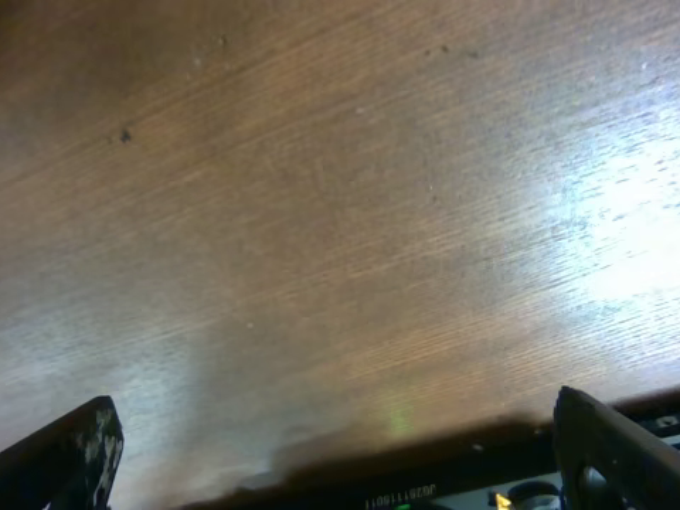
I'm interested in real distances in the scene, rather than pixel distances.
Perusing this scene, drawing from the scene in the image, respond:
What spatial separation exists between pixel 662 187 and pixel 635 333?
77mm

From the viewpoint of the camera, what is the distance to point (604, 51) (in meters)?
0.180

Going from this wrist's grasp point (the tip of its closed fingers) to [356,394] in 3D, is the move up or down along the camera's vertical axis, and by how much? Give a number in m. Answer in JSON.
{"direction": "down", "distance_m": 0.045}

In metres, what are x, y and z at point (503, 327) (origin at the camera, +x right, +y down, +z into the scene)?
(0.083, 0.037, 0.238)

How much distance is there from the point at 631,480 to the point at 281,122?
0.555 ft

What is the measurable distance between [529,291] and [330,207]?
105 millimetres

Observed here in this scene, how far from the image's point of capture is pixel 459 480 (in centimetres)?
27.1

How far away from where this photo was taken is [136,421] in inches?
11.15

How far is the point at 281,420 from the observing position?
27.5cm

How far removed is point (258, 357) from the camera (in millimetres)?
255

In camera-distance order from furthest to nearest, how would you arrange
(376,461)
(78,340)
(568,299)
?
(376,461)
(78,340)
(568,299)

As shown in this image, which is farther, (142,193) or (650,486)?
(142,193)

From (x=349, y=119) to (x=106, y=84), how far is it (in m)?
0.106

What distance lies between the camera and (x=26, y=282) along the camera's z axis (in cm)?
24.1

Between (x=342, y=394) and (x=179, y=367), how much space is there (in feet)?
0.312

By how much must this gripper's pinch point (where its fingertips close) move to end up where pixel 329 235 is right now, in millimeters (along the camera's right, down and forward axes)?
(-1, -44, 125)

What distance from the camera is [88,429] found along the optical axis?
83 millimetres

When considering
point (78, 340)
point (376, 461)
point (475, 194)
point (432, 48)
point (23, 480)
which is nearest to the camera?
point (23, 480)

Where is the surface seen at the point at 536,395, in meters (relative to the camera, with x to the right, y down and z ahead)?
(0.108, 0.078, 0.257)

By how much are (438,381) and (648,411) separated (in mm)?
116

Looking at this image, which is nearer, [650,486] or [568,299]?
[650,486]

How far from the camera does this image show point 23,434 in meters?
0.296

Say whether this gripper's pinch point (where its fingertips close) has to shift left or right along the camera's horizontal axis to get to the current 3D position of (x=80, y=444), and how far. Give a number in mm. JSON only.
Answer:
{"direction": "left", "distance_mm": 42}

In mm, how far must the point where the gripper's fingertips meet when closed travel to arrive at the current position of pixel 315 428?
196

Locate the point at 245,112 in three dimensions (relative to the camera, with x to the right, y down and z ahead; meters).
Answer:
(-0.041, -0.061, 0.196)

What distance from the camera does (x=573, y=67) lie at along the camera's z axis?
183 millimetres

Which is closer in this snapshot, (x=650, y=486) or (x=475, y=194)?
(x=650, y=486)
